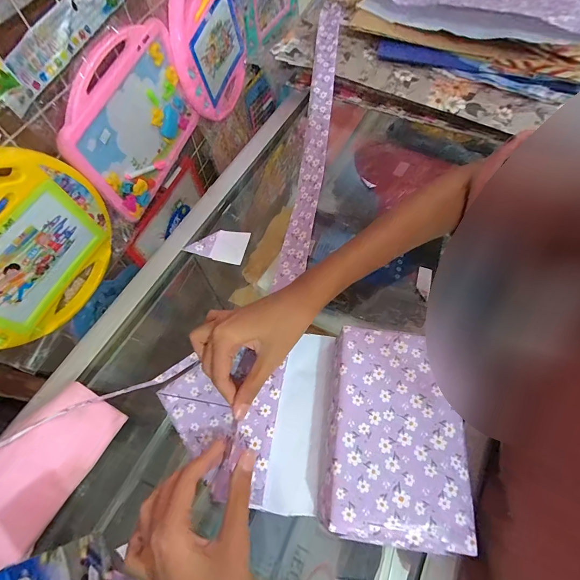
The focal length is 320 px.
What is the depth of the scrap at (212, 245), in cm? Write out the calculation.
Endpoints: (183, 249), (242, 260)
Actual span ≈ 7.1 cm
Span in the image = sqrt((242 - 183)^2 + (260 - 249)^2) = 60 px
Distance = focal length * actual span / span in the image = 320 * 7.1 / 60 = 37.9 cm
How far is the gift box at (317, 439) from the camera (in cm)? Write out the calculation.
Endpoints: (177, 431), (465, 433)
Actual span ≈ 25.2 cm
Span in the image = sqrt((465 - 177)^2 + (433 - 431)^2) = 288 px
Distance = focal length * actual span / span in the image = 320 * 25.2 / 288 = 28.0 cm
